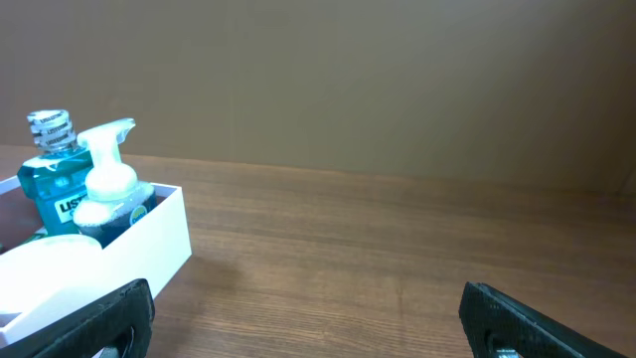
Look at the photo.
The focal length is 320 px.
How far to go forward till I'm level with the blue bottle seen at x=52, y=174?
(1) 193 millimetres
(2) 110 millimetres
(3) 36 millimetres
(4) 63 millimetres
(1) 193 millimetres
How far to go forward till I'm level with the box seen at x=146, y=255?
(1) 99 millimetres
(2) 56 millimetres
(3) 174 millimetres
(3) 174 millimetres
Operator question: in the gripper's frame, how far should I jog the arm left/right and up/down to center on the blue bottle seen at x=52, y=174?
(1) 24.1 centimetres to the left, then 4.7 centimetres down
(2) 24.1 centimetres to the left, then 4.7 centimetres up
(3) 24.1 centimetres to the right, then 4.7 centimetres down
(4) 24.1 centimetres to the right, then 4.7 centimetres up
(1) 24.1 centimetres to the left, then 4.7 centimetres down
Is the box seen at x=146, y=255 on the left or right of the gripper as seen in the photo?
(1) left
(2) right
(1) left
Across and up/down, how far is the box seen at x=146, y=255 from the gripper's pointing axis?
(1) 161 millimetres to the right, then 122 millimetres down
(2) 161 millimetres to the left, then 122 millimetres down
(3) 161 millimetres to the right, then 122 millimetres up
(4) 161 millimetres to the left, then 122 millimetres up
(2) 161 millimetres to the left, then 122 millimetres down
